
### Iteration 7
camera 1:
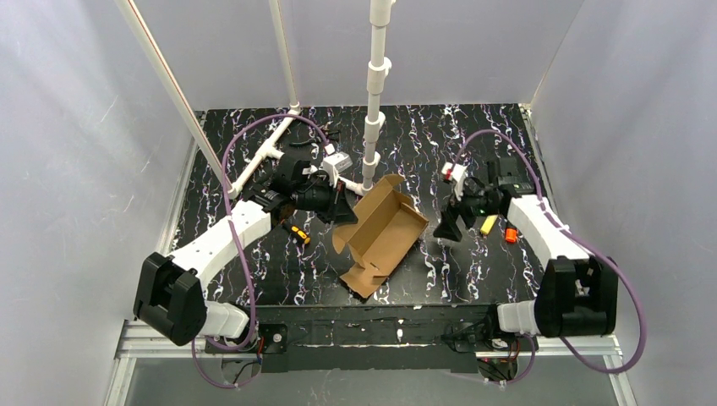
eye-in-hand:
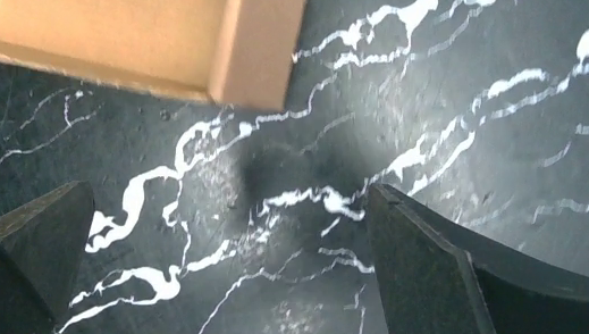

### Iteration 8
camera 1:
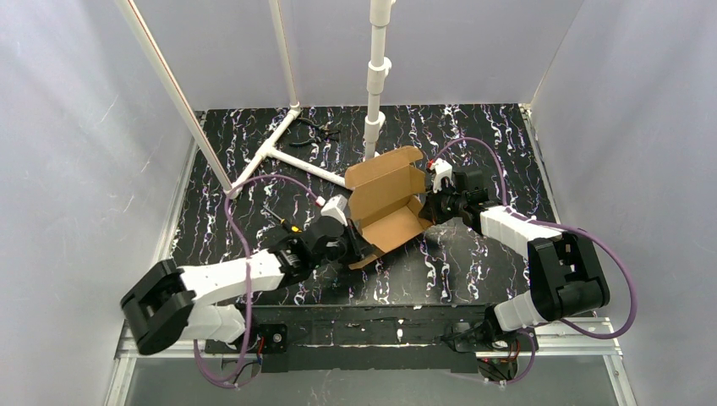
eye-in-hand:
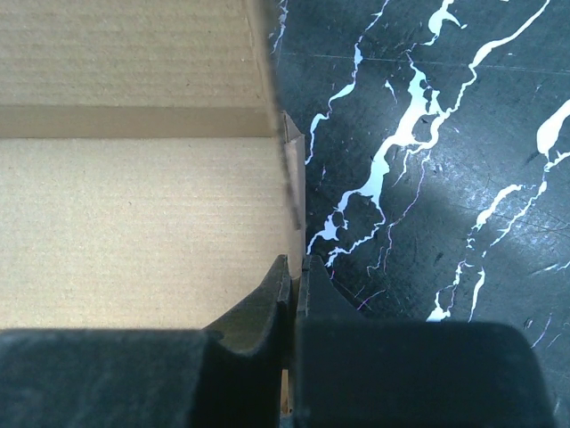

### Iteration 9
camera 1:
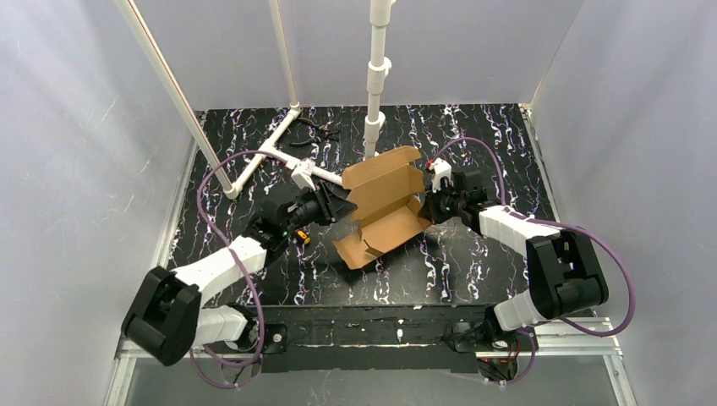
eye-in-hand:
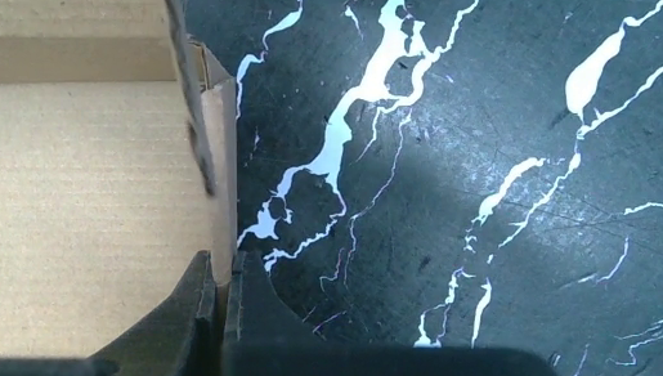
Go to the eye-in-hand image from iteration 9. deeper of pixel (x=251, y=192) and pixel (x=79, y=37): pixel (x=251, y=192)
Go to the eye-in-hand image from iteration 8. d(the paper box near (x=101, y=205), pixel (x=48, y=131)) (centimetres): 4
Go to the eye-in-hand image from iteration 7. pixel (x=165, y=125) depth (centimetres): 25
